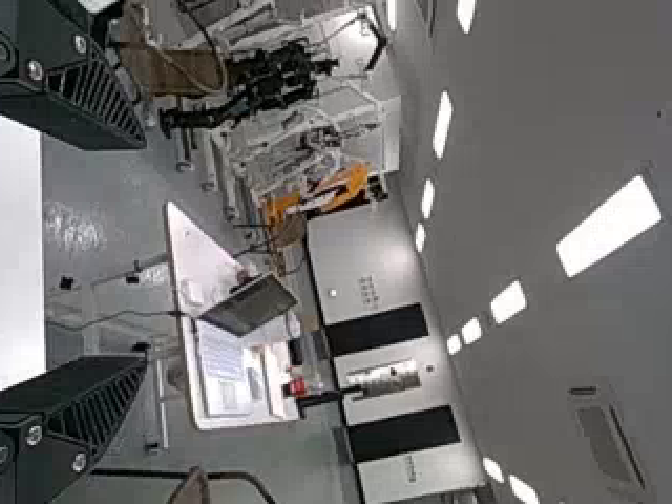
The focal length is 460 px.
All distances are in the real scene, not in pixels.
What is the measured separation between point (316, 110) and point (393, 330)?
15.906 feet

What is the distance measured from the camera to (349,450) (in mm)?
8638

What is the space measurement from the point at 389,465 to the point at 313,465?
10.224 feet

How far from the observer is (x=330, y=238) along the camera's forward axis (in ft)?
27.436

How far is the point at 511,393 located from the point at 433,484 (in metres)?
3.703

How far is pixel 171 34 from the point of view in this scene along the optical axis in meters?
3.985

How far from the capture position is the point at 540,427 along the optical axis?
5.221 m

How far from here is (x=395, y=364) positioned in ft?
28.165

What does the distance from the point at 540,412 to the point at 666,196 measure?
11.176ft

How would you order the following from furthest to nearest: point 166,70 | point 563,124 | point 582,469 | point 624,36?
point 582,469 → point 563,124 → point 624,36 → point 166,70

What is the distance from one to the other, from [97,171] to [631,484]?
13.689ft

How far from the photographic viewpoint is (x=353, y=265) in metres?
8.406

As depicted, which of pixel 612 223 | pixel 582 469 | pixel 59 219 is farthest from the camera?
pixel 582 469

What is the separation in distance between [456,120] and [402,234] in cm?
332.0

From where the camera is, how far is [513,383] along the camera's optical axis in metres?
5.784

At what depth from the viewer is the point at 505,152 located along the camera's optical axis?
4292 millimetres

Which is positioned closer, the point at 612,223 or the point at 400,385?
the point at 612,223

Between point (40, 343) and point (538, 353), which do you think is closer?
point (40, 343)

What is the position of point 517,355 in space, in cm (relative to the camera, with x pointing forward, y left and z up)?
(541.8, -208.1, -120.1)

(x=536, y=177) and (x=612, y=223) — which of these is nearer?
(x=612, y=223)

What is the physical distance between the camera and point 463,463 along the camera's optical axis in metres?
8.665

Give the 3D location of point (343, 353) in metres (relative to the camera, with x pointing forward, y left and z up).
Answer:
(8.504, -0.115, -1.889)

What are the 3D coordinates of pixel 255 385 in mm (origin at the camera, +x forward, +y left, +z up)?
(1522, 275, -450)
